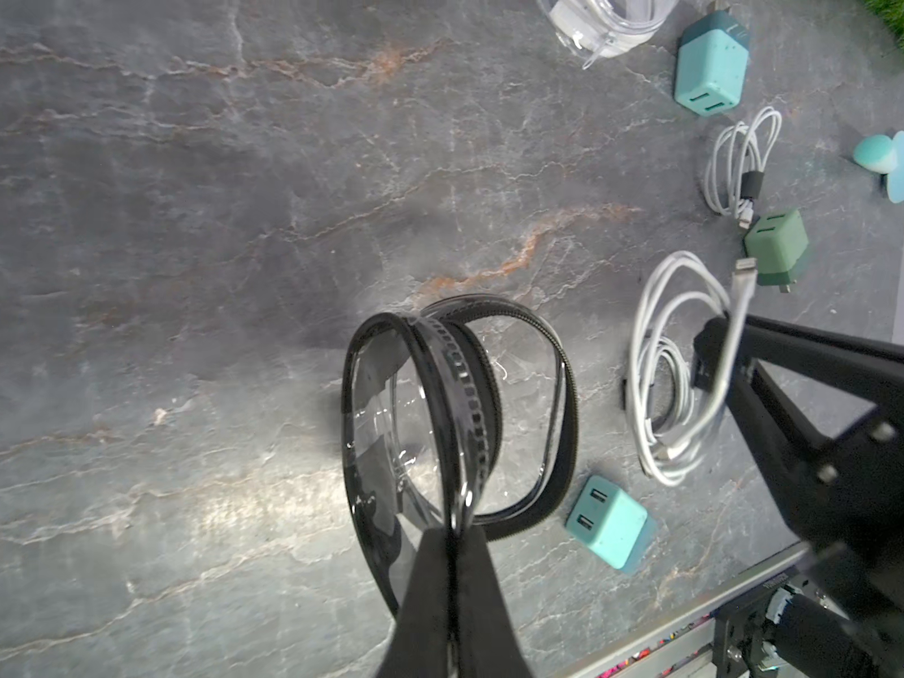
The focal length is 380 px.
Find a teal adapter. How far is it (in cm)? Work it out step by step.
Pixel: (714, 48)
Edge pixels: (678, 57), (746, 68)
Size in pixels = √((746 - 678)² + (68 - 57)²) = 69 px
Physical size ≈ 4.4 cm
Depth = focal length · physical size / size in pixels = 380 · 4.4 / 69 = 24.2 cm
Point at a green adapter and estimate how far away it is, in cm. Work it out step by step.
Pixel: (778, 243)
Edge pixels: (767, 216), (790, 284)
Size in pixels = √((790 - 767)² + (284 - 216)²) = 72 px
Physical size ≈ 5.6 cm
Depth = focal length · physical size / size in pixels = 380 · 5.6 / 72 = 29.6 cm
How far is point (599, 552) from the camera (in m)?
0.236
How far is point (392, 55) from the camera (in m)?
0.180
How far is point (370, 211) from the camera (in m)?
0.181
